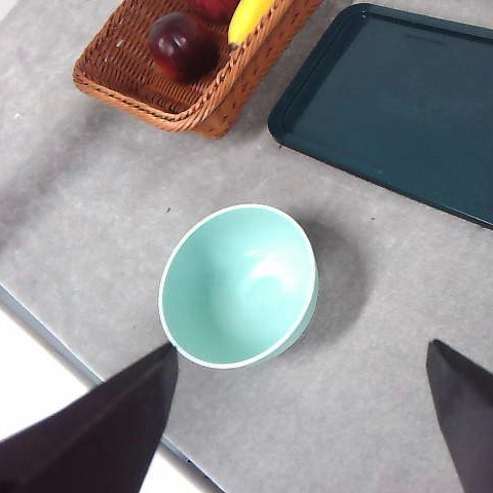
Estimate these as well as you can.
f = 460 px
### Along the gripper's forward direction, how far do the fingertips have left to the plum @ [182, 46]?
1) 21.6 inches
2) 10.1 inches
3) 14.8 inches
3

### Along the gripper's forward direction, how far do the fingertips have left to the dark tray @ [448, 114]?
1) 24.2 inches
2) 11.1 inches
2

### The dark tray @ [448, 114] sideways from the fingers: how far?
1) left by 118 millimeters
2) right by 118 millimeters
2

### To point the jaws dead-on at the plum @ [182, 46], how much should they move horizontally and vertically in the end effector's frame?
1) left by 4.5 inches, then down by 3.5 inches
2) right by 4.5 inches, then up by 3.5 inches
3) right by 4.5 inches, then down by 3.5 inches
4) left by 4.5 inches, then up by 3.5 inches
4

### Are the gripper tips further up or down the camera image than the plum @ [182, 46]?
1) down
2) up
1

